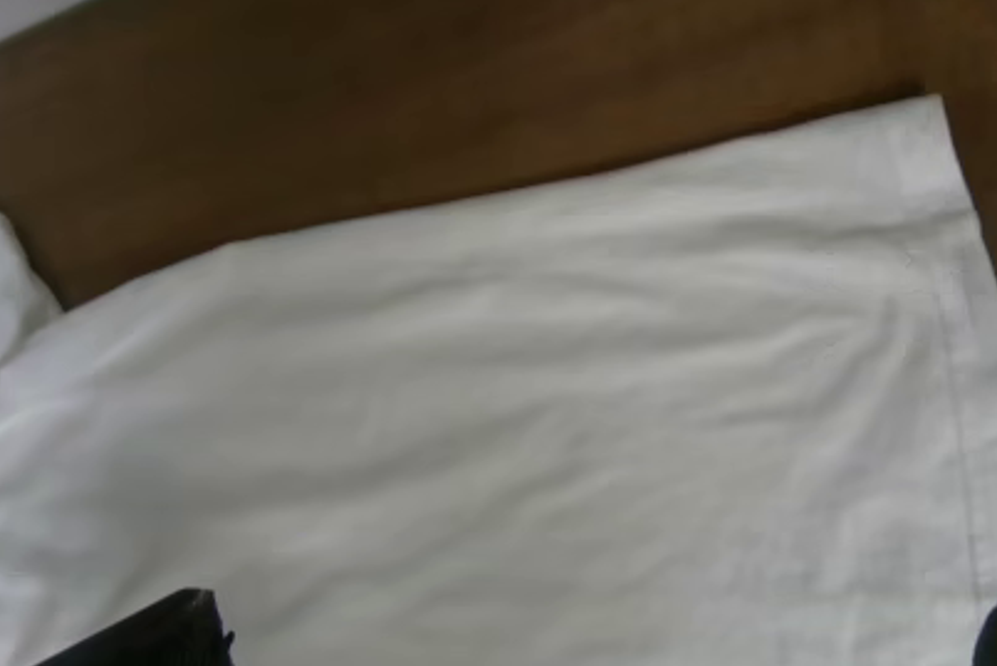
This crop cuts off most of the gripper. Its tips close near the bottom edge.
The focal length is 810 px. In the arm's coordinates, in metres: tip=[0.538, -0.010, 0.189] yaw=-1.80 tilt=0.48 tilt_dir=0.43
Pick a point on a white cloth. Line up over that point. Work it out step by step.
White cloth: pixel (562, 441)
Going straight down, the gripper lands at: (773, 411)
Gap right in the image: about -0.079 m
Gap up in the image: about -0.015 m
Image right, in the arm's axes = (cos(yaw), sin(yaw)) = (cos(-1.80), sin(-1.80)) = (-0.227, -0.974)
Image up, in the arm's axes = (-sin(yaw), cos(yaw)) = (0.974, -0.227)
Move = gap right * image right + gap up * image up = -0.079 * (-0.227, -0.974) + (-0.015) * (0.974, -0.227) = (0.003, 0.080) m
Target = tip + move = (0.538, -0.010) + (0.003, 0.080) = (0.541, 0.070) m
Length of the move = sqrt(0.003^2 + 0.080^2) = 0.080 m
Lined up already (within 0.02 m)? 0.080 >= 0.02, so no
